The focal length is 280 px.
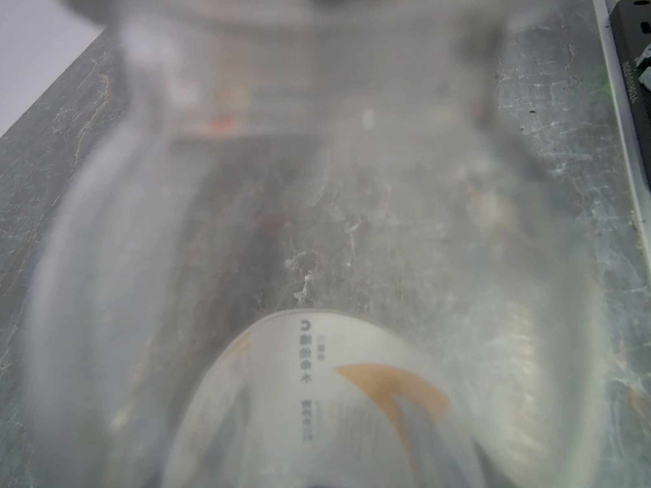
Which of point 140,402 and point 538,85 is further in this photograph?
point 538,85

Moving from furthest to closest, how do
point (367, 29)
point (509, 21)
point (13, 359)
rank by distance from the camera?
point (367, 29), point (509, 21), point (13, 359)

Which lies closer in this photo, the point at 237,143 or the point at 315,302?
the point at 315,302

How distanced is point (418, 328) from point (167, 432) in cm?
16.7

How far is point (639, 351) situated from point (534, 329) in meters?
0.047

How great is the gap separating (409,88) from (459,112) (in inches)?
2.16

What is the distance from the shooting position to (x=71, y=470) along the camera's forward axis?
17.3 cm

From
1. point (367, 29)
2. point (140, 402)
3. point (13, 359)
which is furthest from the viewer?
point (367, 29)

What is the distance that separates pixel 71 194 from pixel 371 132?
324 millimetres

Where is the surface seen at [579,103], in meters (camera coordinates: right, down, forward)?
(0.199, -0.104, 0.220)

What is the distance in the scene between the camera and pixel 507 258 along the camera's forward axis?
17.8cm

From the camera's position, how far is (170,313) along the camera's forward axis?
0.681 feet

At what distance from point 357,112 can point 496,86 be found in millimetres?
122

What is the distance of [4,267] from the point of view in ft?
0.869

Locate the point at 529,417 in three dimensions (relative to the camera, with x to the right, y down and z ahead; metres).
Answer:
(0.103, 0.082, 0.143)

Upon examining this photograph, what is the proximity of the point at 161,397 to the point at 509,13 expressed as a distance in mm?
445

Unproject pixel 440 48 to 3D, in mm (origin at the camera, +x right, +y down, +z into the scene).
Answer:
(117, -187, 281)

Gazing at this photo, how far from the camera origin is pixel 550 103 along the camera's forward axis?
8.85 inches

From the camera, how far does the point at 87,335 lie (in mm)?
214

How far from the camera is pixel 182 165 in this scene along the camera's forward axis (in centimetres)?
27.9

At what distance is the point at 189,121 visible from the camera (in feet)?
1.015

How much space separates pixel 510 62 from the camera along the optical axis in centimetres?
25.3

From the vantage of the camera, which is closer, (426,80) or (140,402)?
(140,402)
